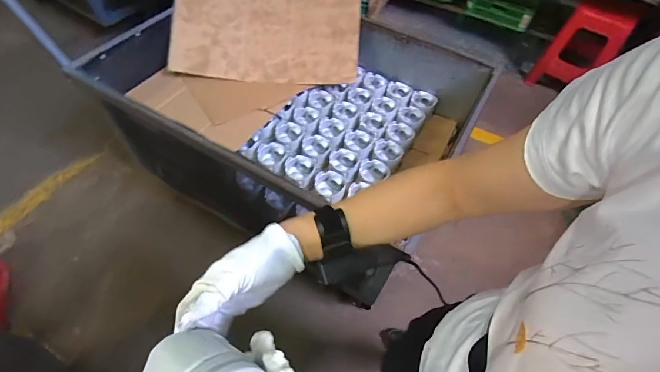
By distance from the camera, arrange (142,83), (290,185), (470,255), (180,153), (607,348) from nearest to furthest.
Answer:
(607,348)
(290,185)
(180,153)
(142,83)
(470,255)

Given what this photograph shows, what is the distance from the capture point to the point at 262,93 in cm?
120.1

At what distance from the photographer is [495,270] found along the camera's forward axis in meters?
1.266

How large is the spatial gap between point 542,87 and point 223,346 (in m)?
2.363

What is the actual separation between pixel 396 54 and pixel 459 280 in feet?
2.835

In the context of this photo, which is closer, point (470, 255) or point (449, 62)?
point (449, 62)

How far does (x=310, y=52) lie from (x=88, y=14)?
145.6cm

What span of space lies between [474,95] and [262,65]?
0.779 m

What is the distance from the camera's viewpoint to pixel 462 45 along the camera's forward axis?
2.311 meters

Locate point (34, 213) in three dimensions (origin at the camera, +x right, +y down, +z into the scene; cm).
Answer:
(-116.1, 11.0, 134.9)

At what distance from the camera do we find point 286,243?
0.381 metres

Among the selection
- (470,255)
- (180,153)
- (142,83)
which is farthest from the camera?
(470,255)

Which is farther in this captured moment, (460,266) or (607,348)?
(460,266)

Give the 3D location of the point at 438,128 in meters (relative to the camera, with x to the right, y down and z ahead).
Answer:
(0.404, -0.214, 1.280)

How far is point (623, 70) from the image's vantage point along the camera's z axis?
0.217m

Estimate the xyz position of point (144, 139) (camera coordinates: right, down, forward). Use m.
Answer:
(-0.570, -0.142, 1.054)

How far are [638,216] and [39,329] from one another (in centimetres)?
162.5

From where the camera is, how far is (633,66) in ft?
0.694

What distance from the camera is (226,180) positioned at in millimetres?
1028

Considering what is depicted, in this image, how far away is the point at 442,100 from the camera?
129.4 centimetres

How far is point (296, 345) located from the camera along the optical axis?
3.584 feet

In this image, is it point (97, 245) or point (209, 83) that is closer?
point (209, 83)

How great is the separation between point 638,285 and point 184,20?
51.36 inches
